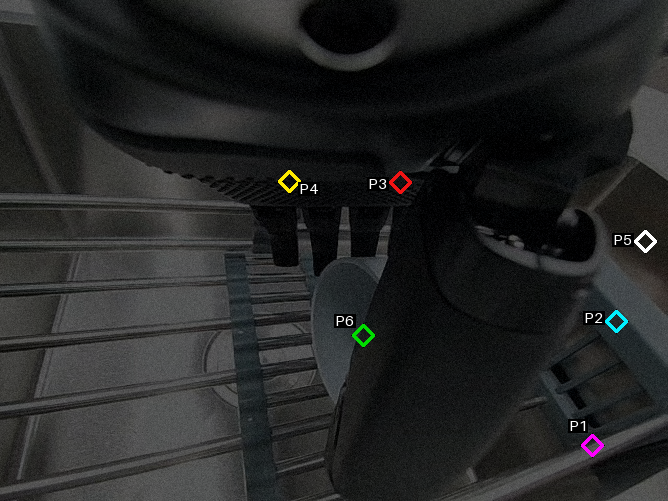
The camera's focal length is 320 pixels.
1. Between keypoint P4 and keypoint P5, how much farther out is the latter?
approximately 340 millimetres
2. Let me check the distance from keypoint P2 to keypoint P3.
approximately 169 millimetres
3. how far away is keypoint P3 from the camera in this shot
approximately 77 millimetres
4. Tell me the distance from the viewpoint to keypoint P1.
approximately 138 millimetres
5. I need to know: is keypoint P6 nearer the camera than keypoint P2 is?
yes
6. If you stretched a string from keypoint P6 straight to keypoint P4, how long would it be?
approximately 43 millimetres
